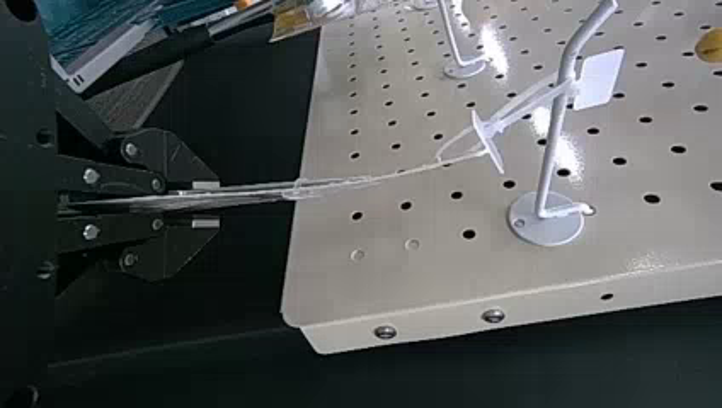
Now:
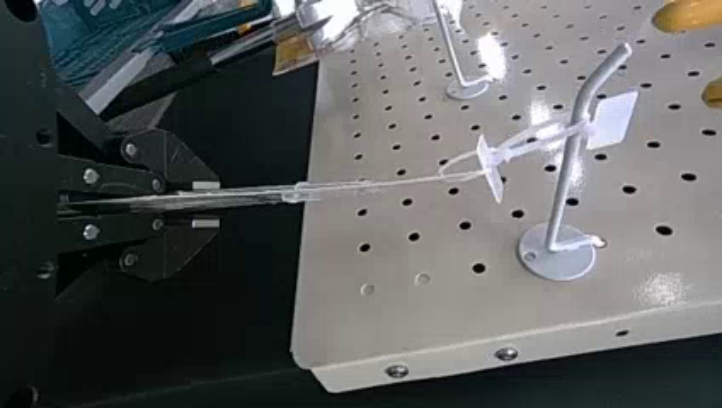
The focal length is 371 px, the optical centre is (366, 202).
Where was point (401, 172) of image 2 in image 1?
[395, 146]
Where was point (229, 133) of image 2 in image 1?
[227, 112]
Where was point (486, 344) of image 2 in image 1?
[471, 305]
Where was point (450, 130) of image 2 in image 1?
[446, 106]
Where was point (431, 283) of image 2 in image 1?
[420, 248]
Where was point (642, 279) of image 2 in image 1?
[627, 245]
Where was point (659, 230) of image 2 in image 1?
[647, 198]
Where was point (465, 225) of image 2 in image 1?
[457, 194]
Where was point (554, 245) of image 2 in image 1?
[543, 212]
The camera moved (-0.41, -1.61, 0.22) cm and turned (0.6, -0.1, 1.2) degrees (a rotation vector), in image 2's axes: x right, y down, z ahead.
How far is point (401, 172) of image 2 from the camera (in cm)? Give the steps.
Match in image 1: (395, 146)
Lens distortion: small
Without the rotation = (395, 146) rotated by (-0.6, 0.1, -1.2) degrees = (394, 149)
Parallax in y = 149 - 172 = -23 px
Pixels from centre = 149 - 202 = -53 px
Depth = (focal length * move down - pixels from centre * move ahead) / parallax = (371 * (-1.61) - (-53) * 0.22) / (-23) = (-597.31 - (-11.66)) / (-23) = -585.65 / (-23) = 25.5 cm
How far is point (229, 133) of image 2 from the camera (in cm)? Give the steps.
Match in image 1: (227, 112)
Lens distortion: small
Without the rotation = (227, 112) rotated by (-0.6, 0.1, -1.2) degrees = (226, 119)
Parallax in y = 119 - 133 = -14 px
Pixels from centre = 119 - 202 = -83 px
Depth = (focal length * move down - pixels from centre * move ahead) / parallax = (371 * (-1.61) - (-83) * 0.22) / (-14) = (-597.31 - (-18.26)) / (-14) = -579.05 / (-14) = 41.4 cm
